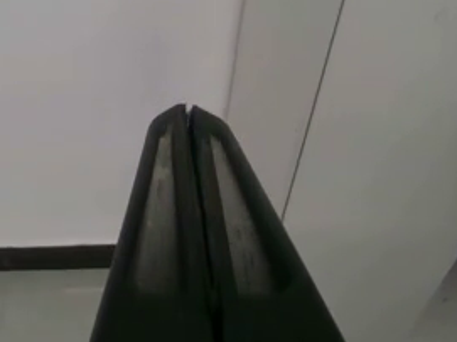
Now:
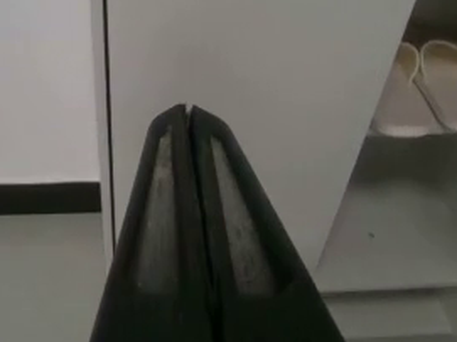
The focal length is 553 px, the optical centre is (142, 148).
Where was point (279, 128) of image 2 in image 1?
[405, 245]
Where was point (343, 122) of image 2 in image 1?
[454, 240]
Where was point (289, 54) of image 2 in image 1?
[425, 202]
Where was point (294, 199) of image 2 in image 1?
[404, 289]
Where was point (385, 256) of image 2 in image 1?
out of view
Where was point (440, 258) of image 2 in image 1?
out of view
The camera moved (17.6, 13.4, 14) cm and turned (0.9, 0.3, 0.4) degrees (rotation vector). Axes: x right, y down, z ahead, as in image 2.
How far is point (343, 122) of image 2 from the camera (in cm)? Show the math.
Same point in image 1: (454, 240)
Lens distortion: small
With the camera's turn undone = (454, 240) rotated by (-0.9, -0.3, -0.4) degrees = (452, 246)
Shift in y = 246 − 122 = 124 px
Pixels from centre = 246 − 148 = 98 px
Depth = (focal length × move down − pixels from centre × move ahead) ÷ shift = (553 × 13.4 − 98 × 14) ÷ 124 = (7410.2 − 1372) ÷ 124 = 6038.2 ÷ 124 = 48.7 cm
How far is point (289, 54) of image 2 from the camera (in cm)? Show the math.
Same point in image 1: (425, 202)
Lens distortion: small
With the camera's turn undone = (425, 202) rotated by (-0.9, -0.3, -0.4) degrees = (422, 209)
Shift in y = 209 − 54 = 155 px
Pixels from centre = 209 − 148 = 61 px
Depth = (focal length × move down − pixels from centre × move ahead) ÷ shift = (553 × 13.4 − 61 × 14) ÷ 155 = (7410.2 − 854) ÷ 155 = 6556.2 ÷ 155 = 42.3 cm
